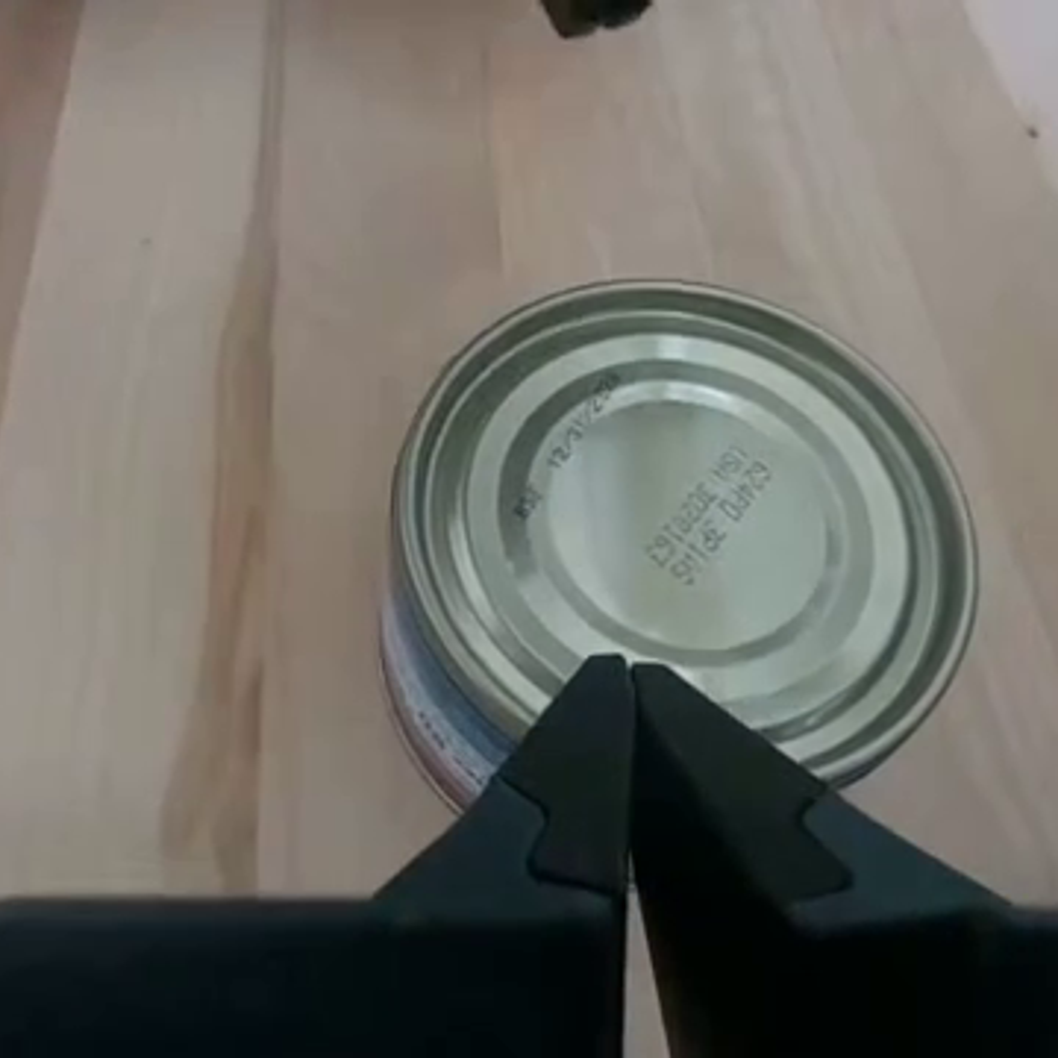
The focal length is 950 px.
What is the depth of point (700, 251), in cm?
17.8
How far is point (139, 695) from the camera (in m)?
0.13
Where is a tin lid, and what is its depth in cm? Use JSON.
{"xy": [680, 504], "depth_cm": 12.5}
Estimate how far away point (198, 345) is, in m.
0.15
